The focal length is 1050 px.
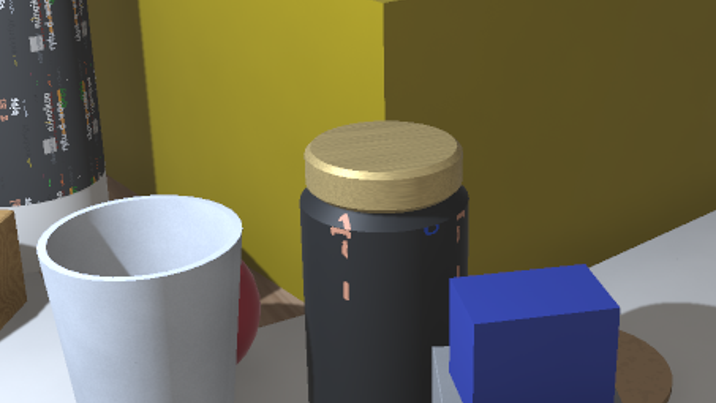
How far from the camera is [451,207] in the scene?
0.365 m

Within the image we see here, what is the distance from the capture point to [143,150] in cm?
66.2

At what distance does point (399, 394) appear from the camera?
37.9 cm

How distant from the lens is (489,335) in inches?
11.86
